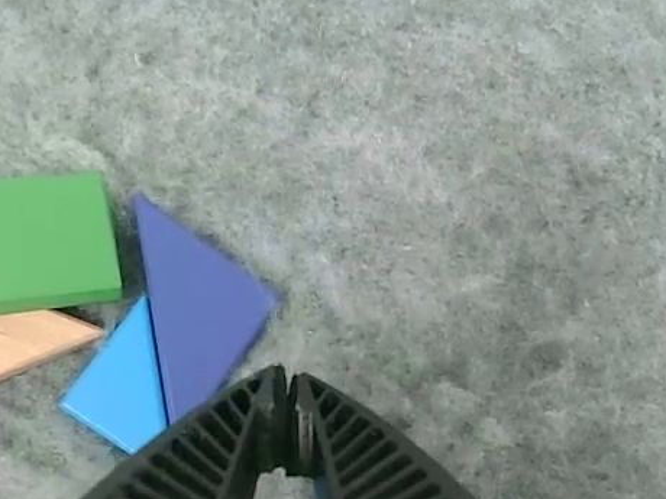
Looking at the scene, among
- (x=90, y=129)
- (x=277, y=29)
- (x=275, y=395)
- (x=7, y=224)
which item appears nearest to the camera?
(x=275, y=395)

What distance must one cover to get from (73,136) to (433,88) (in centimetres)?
11.0

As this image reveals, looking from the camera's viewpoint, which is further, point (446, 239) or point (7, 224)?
point (446, 239)

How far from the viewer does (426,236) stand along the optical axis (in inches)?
7.70

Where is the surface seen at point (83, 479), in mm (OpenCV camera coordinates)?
(-62, 57, 160)

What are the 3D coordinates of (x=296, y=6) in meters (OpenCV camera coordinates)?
(-0.012, -0.077, 0.212)

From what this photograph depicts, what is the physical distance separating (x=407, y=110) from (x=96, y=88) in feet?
0.304

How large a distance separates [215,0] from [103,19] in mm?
34

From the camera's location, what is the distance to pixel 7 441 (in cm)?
15.9

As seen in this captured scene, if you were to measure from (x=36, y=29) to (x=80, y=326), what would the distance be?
0.298 feet

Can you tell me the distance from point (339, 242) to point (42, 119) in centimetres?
9.0

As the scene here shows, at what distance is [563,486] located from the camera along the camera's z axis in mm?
179

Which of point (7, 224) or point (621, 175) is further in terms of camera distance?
point (621, 175)

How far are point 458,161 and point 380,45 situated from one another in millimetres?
45

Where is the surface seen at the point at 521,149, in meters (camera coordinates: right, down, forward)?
(0.060, -0.032, 0.211)

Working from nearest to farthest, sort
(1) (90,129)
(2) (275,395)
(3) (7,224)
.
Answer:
(2) (275,395), (3) (7,224), (1) (90,129)

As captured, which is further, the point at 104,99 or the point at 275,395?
the point at 104,99

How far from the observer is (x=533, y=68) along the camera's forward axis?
0.222 metres

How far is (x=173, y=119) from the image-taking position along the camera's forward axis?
0.632 feet

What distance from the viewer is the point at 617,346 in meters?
0.195

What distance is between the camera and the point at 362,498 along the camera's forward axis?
9.2 centimetres

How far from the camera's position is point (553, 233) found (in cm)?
20.4

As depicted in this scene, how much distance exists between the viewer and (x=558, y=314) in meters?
0.195
